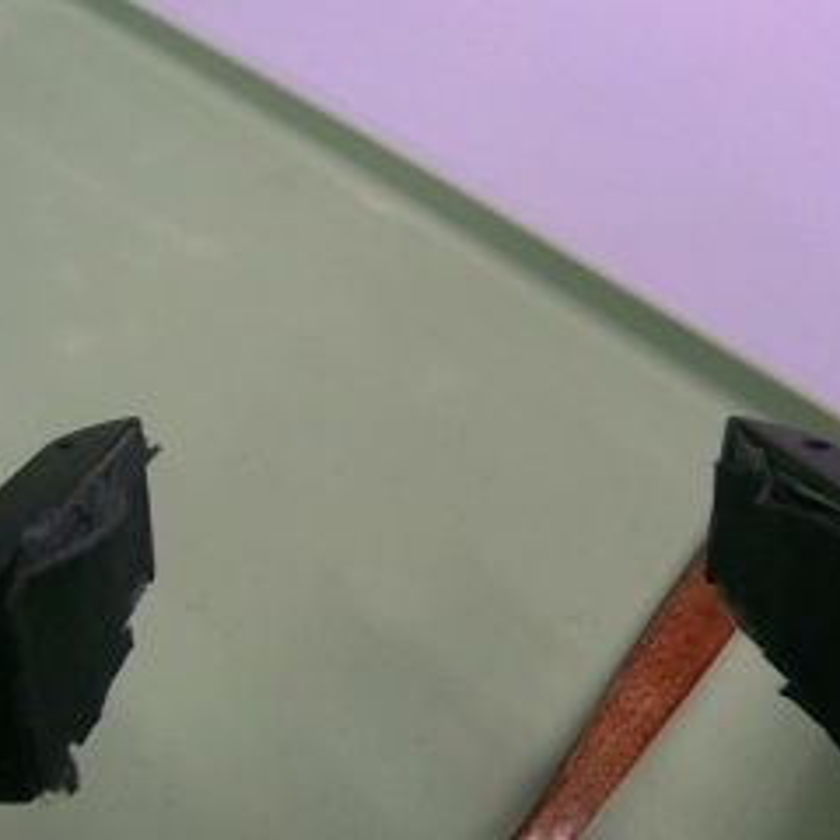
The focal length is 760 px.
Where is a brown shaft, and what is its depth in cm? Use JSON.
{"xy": [684, 638], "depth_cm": 16.2}
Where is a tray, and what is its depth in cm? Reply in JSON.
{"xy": [5, 229], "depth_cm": 22.9}
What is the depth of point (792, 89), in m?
0.28
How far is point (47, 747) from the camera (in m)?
0.07
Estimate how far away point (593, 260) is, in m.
0.23
